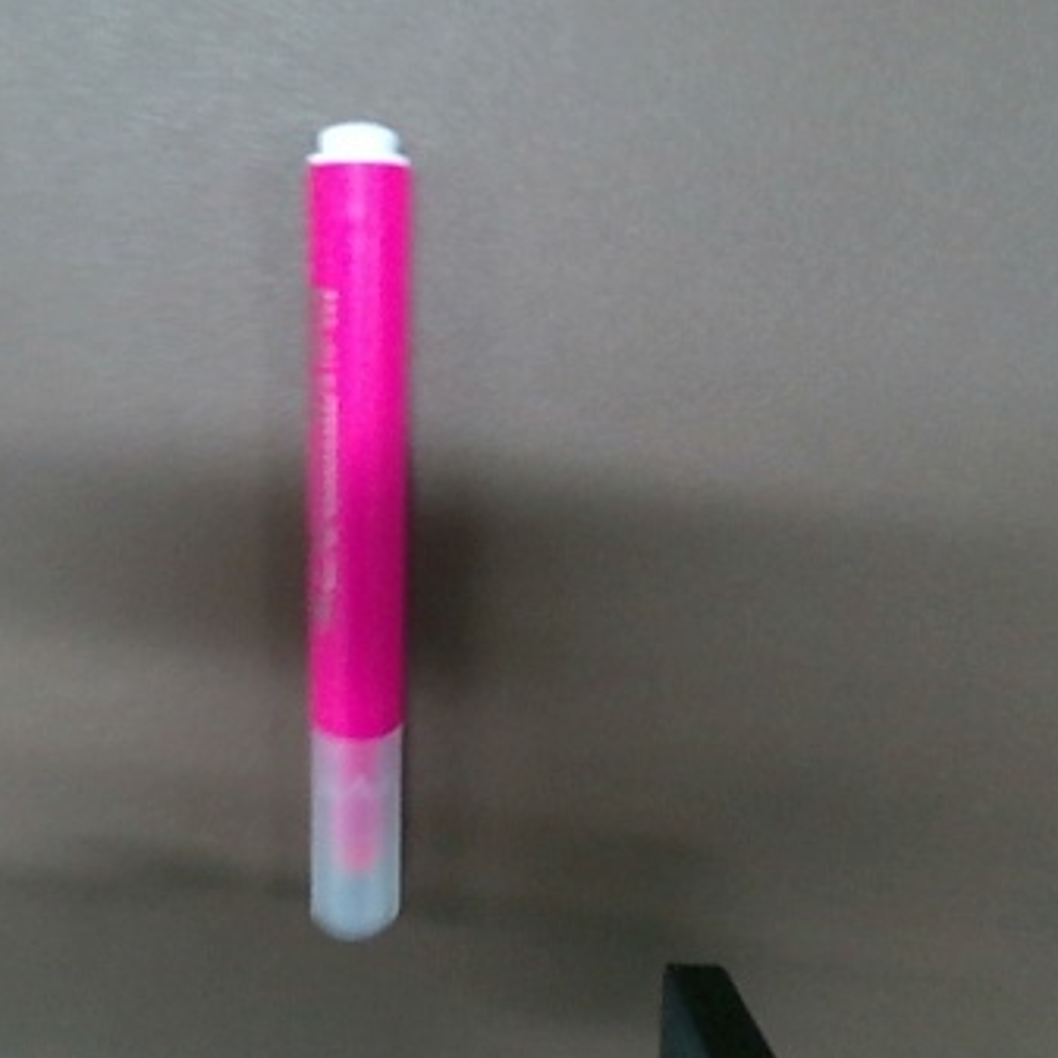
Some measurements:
**Question:** Ignore everything else; how wide is the pink marker? Roughly is fine.
**Answer:** 16 millimetres.

**Question:** Give an estimate of the overall length of the pink marker. Roughly is fine.
**Answer:** 142 millimetres.

